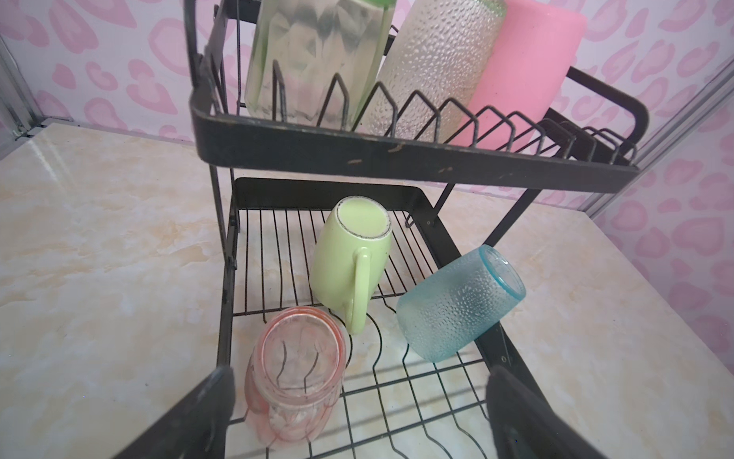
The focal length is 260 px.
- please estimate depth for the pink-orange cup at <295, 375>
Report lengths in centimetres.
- About 17.1 centimetres.
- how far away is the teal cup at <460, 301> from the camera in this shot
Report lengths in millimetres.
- About 256 millimetres.
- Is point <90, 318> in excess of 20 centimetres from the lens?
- Yes.
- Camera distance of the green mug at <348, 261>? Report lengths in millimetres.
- About 247 millimetres.
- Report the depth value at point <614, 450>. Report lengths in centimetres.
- About 31.3 centimetres.
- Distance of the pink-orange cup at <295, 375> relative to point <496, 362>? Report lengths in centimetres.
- About 23.6 centimetres.
